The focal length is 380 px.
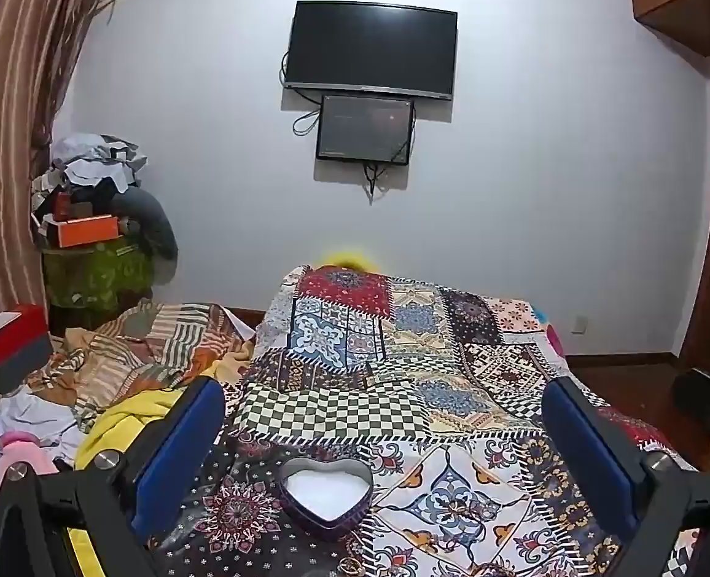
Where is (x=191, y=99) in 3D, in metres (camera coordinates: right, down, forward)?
(-0.803, -0.888, 1.527)

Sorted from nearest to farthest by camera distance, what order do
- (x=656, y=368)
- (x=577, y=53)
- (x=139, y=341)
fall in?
(x=139, y=341) < (x=577, y=53) < (x=656, y=368)

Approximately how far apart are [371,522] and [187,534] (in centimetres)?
19.6

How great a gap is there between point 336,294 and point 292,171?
901 mm

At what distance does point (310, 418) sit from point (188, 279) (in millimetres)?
1536

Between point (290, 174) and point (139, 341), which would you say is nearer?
point (139, 341)

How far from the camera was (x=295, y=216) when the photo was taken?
1.681m

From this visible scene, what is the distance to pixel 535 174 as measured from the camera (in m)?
1.561

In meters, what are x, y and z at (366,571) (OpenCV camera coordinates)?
(0.005, 0.259, 0.274)

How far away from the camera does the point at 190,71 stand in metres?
1.487

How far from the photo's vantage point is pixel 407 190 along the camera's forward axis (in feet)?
5.325

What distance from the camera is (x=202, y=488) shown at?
1.200 feet

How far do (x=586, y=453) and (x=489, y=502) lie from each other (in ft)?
1.217

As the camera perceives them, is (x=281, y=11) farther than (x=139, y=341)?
Yes

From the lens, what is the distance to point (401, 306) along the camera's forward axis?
3.174ft

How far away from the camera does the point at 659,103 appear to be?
138.0 centimetres

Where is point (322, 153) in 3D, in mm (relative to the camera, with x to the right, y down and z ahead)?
(-142, -568, 1528)

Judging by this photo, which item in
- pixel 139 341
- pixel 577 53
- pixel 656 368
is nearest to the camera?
pixel 139 341

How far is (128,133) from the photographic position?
5.158ft

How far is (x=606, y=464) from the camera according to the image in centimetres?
6.6

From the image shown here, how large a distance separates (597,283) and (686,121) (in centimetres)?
118.1

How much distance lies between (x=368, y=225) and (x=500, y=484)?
4.585 ft
